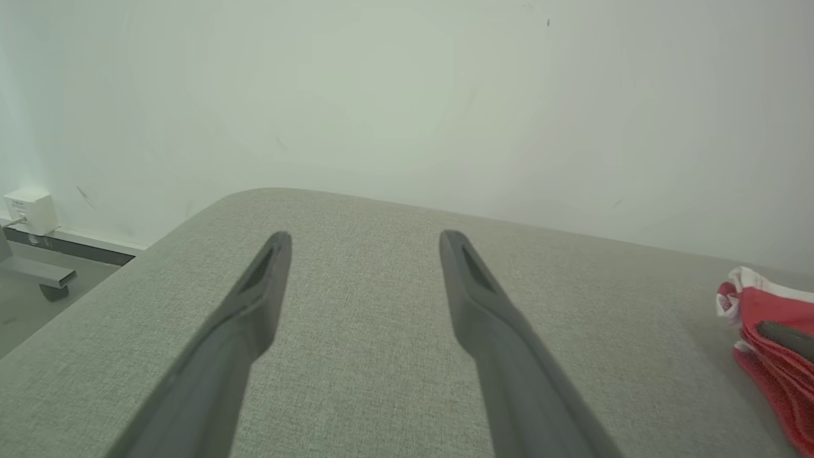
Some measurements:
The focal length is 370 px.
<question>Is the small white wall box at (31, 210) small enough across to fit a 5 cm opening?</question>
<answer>no</answer>
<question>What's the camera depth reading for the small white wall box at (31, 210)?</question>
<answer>roughly 83 cm</answer>
